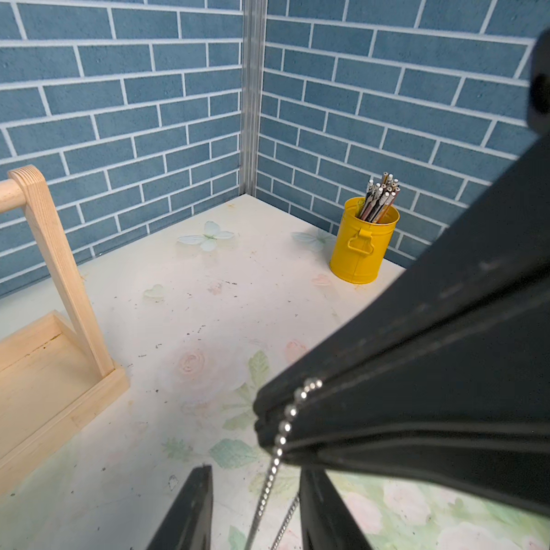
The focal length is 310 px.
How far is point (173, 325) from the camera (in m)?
0.461
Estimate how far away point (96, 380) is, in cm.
38.8
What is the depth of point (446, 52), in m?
0.455
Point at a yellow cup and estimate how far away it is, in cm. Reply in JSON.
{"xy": [364, 239], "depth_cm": 50.5}
